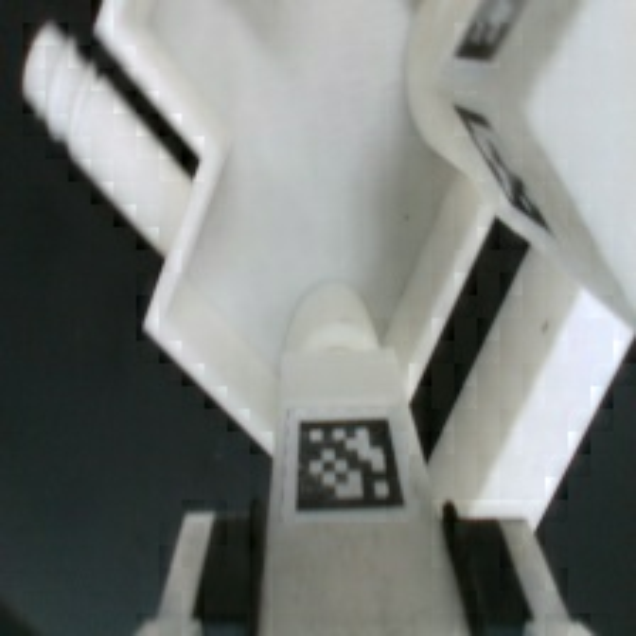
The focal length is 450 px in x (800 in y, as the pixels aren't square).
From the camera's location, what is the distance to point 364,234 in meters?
0.153

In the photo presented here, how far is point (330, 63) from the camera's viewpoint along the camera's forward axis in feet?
0.468

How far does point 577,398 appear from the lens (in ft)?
0.459

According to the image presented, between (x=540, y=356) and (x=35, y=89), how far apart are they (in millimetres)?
157

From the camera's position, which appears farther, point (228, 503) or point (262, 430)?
point (228, 503)

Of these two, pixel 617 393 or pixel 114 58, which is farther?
pixel 617 393

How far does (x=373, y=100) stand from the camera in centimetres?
14.6

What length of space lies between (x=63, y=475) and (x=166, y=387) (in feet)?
0.137

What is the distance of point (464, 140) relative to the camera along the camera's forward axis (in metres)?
0.108

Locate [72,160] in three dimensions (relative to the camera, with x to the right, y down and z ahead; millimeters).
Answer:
(-79, -27, 143)

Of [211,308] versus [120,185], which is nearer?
[120,185]

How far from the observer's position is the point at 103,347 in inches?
6.07

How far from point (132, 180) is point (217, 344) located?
0.037m

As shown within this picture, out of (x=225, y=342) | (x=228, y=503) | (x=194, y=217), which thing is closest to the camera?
(x=194, y=217)

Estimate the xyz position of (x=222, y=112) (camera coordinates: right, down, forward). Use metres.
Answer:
(-0.032, -0.036, 0.143)

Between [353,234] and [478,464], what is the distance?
0.061 metres

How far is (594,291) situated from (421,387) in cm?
8.8

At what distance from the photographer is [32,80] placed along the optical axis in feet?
0.408

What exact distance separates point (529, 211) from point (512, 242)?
2.76 inches

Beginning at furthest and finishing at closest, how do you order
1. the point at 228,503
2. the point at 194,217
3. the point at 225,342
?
the point at 228,503, the point at 225,342, the point at 194,217

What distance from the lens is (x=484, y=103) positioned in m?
0.080

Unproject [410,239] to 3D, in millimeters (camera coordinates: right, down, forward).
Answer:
(30, -14, 155)

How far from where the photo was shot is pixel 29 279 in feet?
0.487
